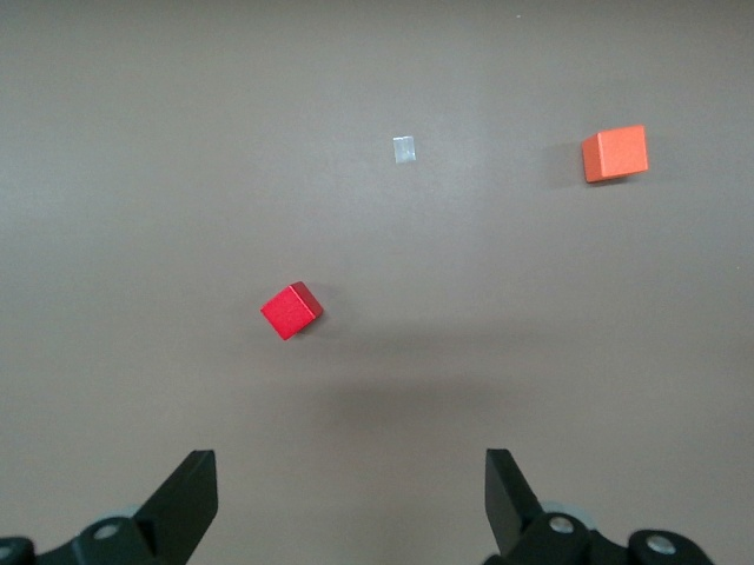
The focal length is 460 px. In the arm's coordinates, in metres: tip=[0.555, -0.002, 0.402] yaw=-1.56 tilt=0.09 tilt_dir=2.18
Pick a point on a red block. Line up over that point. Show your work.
Red block: pixel (295, 306)
Where the gripper would land: (397, 291)
Error right in the picture ≈ -0.116 m
Error up in the picture ≈ -0.009 m
Picture right, in the arm's axes = (cos(yaw), sin(yaw)) = (cos(-1.56), sin(-1.56)) = (0.011, -1.000)
Picture up, in the arm's axes = (-sin(yaw), cos(yaw)) = (1.000, 0.011)
Move = error right × picture right + error up × picture up = -0.116 × (0.011, -1.000) + (-0.009) × (1.000, 0.011) = (-0.010, 0.116) m
Goal = tip + move = (0.555, -0.002) + (-0.010, 0.116) = (0.545, 0.114) m
Distance to move = √((-0.010)² + 0.116²) = 0.116 m
Lined up already (within 0.02 m)? 0.116 ≥ 0.02, so no
